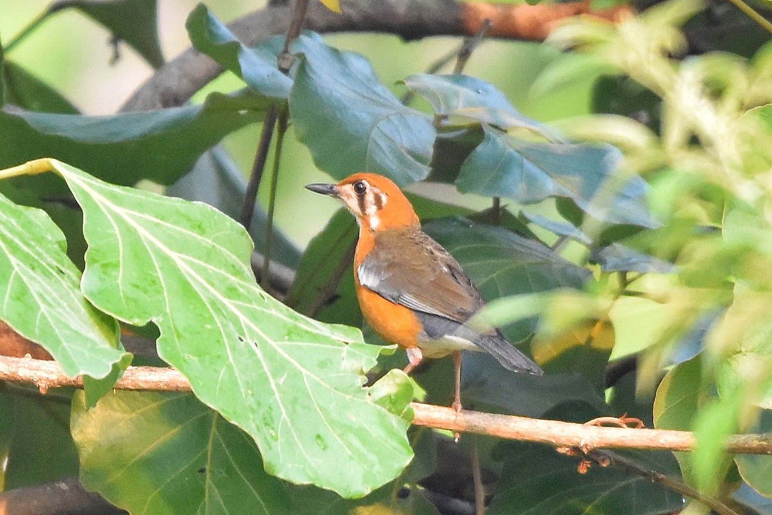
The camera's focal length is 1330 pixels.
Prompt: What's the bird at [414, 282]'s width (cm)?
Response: Somewhere near 8 cm.

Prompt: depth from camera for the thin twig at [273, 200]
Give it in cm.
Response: Roughly 88 cm.

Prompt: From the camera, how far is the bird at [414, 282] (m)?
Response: That's 0.97 m.

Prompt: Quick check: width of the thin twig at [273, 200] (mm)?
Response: Maybe 4 mm.

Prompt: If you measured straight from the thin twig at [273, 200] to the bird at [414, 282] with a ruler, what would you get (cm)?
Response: Just about 14 cm.

